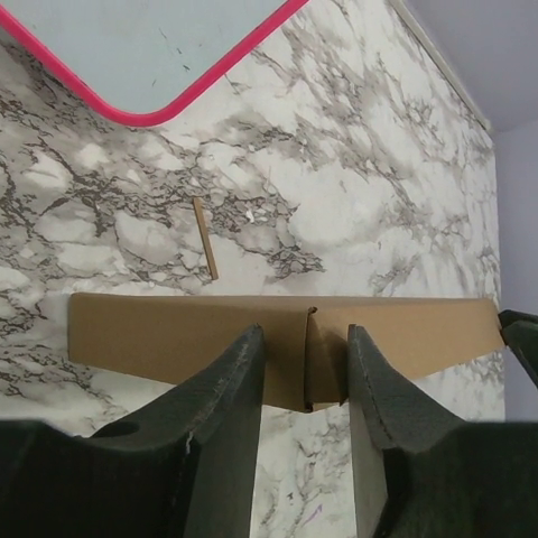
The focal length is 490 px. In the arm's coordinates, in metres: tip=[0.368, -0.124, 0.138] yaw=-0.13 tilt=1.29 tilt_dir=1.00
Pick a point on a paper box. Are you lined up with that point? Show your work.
Paper box: pixel (149, 336)
Where the gripper would land, going straight down: (303, 336)
Gap right in the picture ≈ -0.004 m
Gap up in the picture ≈ 0.001 m
Picture right, in the arm's axes = (cos(yaw), sin(yaw)) = (cos(-0.13), sin(-0.13)) = (0.992, -0.130)
Picture up, in the arm's axes = (-sin(yaw), cos(yaw)) = (0.130, 0.992)
Move = gap right × picture right + gap up × picture up = -0.004 × (0.992, -0.130) + 0.001 × (0.130, 0.992) = (-0.004, 0.002) m
New position = tip + move = (0.368, -0.124) + (-0.004, 0.002) = (0.364, -0.122) m
Length of the move = √((-0.004)² + 0.002²) = 0.004 m
Lined up (within 0.02 m)? 0.004 < 0.02, so yes
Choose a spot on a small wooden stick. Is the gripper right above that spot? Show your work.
Small wooden stick: pixel (198, 206)
Where the gripper would land, going straight down: (303, 336)
Gap right in the picture ≈ 0.065 m (measured parallel to the ground, though from here the point appears left of the landing spot)
Gap up in the picture ≈ 0.083 m
Picture right, in the arm's axes = (cos(yaw), sin(yaw)) = (cos(-0.13), sin(-0.13)) = (0.992, -0.130)
Picture up, in the arm's axes = (-sin(yaw), cos(yaw)) = (0.130, 0.992)
Move = gap right × picture right + gap up × picture up = 0.065 × (0.992, -0.130) + 0.083 × (0.130, 0.992) = (0.075, 0.074) m
New position = tip + move = (0.368, -0.124) + (0.075, 0.074) = (0.443, -0.050) m
Length of the move = √(0.075² + 0.074²) = 0.105 m
Lined up (within 0.02 m)? 0.105 ≥ 0.02, so no
